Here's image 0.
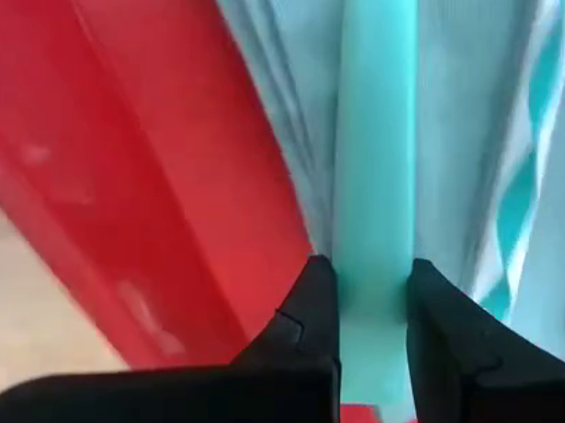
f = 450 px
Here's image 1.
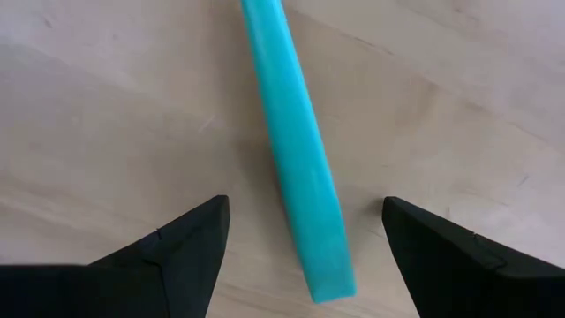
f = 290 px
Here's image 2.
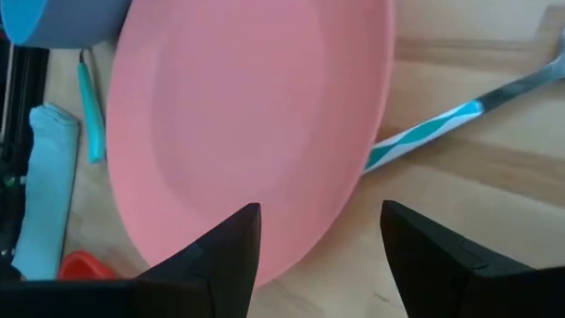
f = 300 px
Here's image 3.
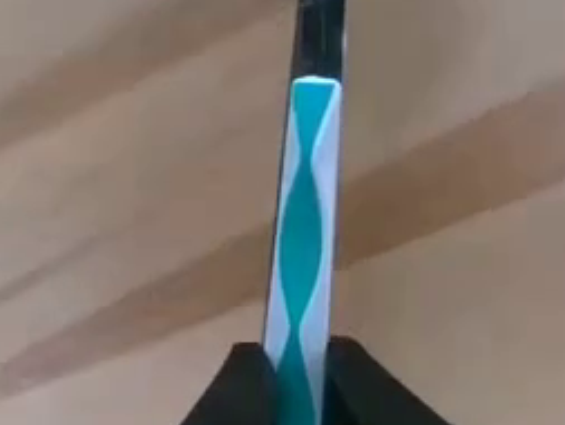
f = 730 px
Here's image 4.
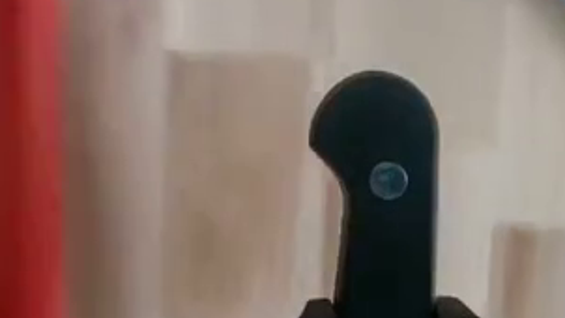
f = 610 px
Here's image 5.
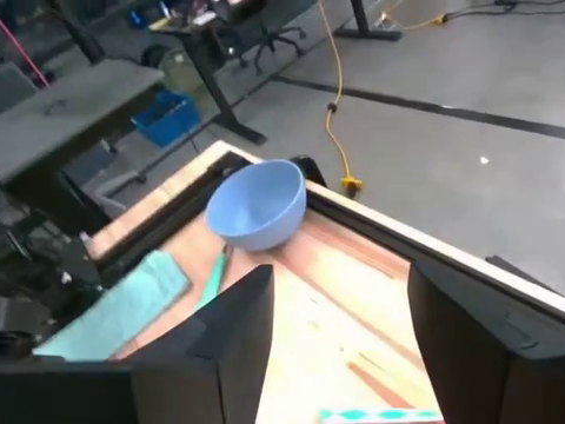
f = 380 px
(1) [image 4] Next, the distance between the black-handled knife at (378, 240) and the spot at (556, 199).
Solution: 95 mm
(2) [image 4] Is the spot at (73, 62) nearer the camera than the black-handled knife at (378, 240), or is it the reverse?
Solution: The black-handled knife at (378, 240)
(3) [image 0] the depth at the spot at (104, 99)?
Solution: 93 mm
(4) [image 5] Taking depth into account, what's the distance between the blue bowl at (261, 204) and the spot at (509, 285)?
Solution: 365 mm
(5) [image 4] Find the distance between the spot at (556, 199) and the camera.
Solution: 164 mm
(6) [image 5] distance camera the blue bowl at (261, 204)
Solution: 610 mm
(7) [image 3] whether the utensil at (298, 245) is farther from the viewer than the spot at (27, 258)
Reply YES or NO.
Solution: NO
